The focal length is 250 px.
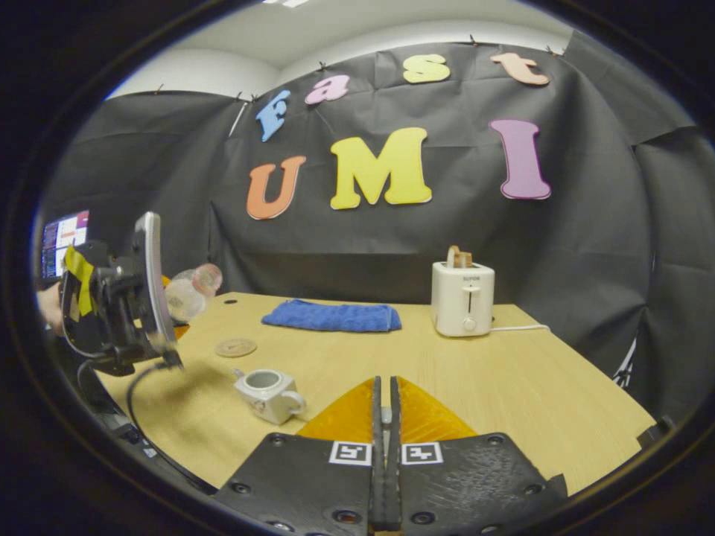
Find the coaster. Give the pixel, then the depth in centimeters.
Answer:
(235, 347), 45.2 centimeters

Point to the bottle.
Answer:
(196, 286)

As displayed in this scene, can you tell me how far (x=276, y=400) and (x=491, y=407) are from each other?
265 millimetres

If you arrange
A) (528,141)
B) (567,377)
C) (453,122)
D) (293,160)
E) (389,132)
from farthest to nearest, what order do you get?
(293,160) → (389,132) → (453,122) → (528,141) → (567,377)

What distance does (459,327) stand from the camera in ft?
1.590

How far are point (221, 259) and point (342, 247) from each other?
0.857 metres

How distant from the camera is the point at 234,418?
22.5cm

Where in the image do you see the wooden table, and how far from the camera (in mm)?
(506,387), 269 mm

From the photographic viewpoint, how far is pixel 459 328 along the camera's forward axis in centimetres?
48.5

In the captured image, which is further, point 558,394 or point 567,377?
point 567,377

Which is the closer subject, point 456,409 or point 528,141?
point 456,409

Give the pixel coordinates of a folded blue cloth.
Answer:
(332, 316)

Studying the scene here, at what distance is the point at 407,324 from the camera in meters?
0.605

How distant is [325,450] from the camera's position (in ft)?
0.199

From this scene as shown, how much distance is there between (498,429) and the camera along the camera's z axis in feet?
0.598

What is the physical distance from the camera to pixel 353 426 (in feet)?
0.266

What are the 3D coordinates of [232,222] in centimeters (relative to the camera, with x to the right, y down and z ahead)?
(-68.7, -29.4, 120.6)

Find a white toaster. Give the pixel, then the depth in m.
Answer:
[462, 298], 0.478 m

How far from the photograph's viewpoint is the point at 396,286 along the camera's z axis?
2.721 ft

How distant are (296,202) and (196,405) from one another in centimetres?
94.1

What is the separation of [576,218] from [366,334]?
2.429ft

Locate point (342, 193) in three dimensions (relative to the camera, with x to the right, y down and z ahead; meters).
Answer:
(-0.062, -0.324, 0.892)
